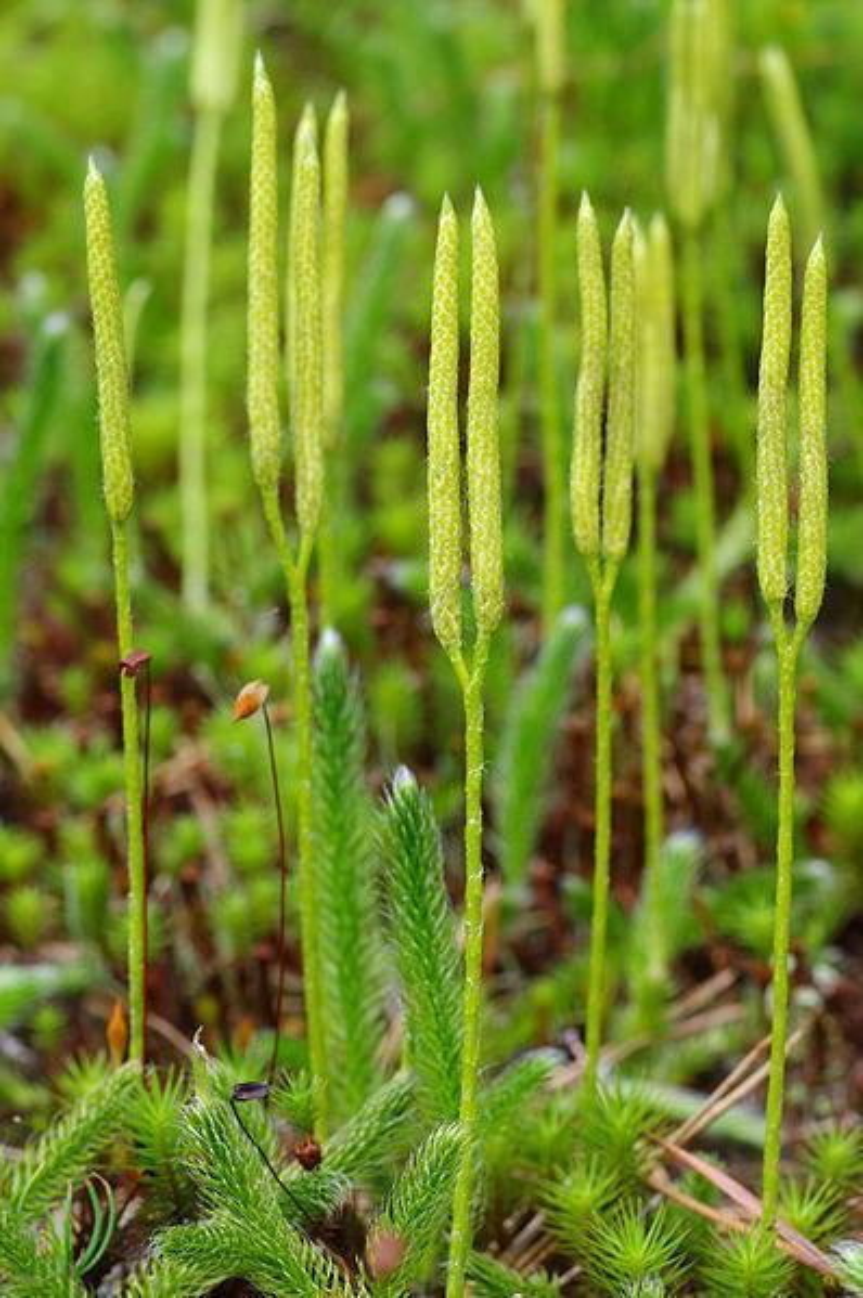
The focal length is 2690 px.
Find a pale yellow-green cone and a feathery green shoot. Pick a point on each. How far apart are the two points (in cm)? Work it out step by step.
Pale yellow-green cone: at (445, 440), depth ≈ 23.9 cm
Feathery green shoot: at (345, 878), depth ≈ 29.4 cm
Difference in the image plane ≈ 4.5 cm
Depth difference = 29.4 - 23.9 = 5.5 cm
Total distance = sqrt(difference in the image plane^2 + depth difference^2) = sqrt(4.5^2 + 5.5^2) = 7.1 cm
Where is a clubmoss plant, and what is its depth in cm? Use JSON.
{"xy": [480, 596], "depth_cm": 24.5}
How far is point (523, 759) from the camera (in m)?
0.343
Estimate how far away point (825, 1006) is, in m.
0.336
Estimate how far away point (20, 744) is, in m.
0.384
